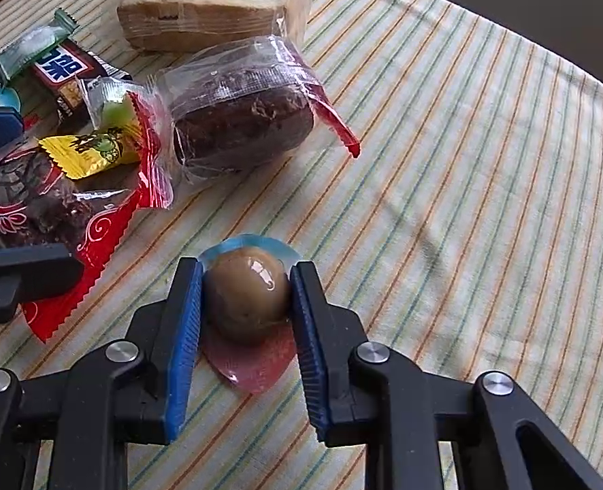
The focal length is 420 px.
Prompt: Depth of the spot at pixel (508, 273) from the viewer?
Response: about 0.144 meters

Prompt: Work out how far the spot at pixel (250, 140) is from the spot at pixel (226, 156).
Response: about 0.010 meters

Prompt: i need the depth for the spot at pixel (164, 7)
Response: about 0.150 meters

